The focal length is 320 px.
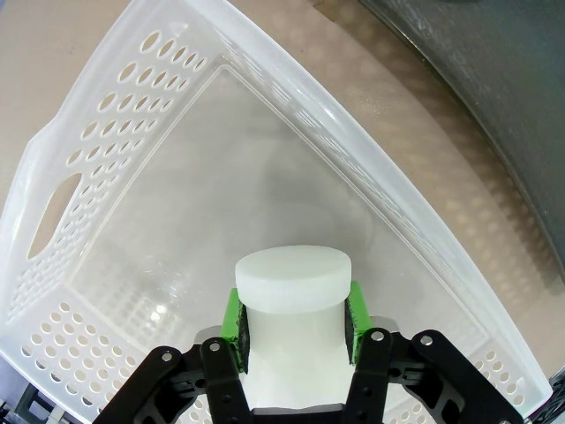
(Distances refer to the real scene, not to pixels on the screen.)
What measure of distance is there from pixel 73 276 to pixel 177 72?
0.155 m

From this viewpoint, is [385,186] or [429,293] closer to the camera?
[385,186]

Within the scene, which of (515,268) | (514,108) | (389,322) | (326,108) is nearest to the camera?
(326,108)

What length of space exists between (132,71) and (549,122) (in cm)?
21.6

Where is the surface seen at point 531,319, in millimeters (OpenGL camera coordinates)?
(202, -83, -192)

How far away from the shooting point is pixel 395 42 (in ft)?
0.436

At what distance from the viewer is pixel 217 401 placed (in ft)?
0.258

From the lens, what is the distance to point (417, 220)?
8.8 cm

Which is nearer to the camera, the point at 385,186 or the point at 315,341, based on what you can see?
the point at 385,186

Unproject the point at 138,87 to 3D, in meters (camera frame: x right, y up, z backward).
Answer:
(-0.049, 0.044, -0.096)

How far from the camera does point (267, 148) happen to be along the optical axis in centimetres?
15.2

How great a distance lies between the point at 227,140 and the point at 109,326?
155mm

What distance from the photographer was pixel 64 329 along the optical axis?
165mm

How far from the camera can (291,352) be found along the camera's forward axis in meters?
0.125

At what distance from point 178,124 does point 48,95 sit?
0.091m

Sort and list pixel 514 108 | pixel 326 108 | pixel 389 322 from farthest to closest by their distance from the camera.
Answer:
pixel 514 108 > pixel 389 322 > pixel 326 108

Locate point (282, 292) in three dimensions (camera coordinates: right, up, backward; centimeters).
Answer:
(0.0, -2.9, -12.1)

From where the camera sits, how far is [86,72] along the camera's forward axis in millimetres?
71

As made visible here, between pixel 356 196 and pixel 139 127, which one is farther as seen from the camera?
pixel 356 196

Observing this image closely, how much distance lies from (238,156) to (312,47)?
2.53 inches

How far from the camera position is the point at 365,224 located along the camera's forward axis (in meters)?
0.166

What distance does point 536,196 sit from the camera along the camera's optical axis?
155mm

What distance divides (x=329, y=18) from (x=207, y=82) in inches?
2.60
